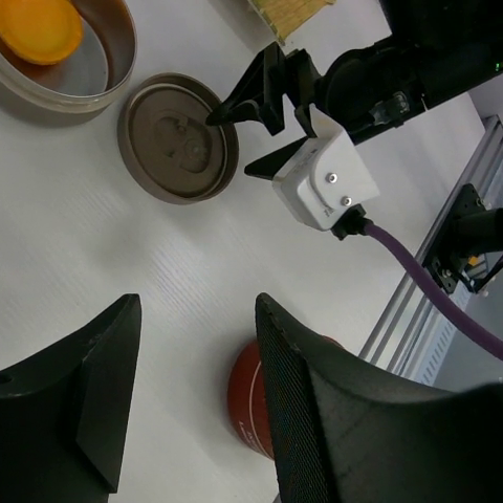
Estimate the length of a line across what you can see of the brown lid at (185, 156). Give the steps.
True size ≈ 11.5 cm
Edges: (144, 82), (208, 197)
Size in pixels = √((208 - 144)² + (197 - 82)²) = 132 px
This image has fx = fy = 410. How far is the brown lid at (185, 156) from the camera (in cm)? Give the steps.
Distance from the camera = focal length · true size / size in pixels = 410 · 11.5 / 132 = 35.7 cm
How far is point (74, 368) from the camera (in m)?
0.082
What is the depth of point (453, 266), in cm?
59.5
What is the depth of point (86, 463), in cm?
8.2
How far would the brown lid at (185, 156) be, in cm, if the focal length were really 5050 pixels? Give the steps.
Distance from the camera = focal length · true size / size in pixels = 5050 · 11.5 / 132 = 440.0 cm
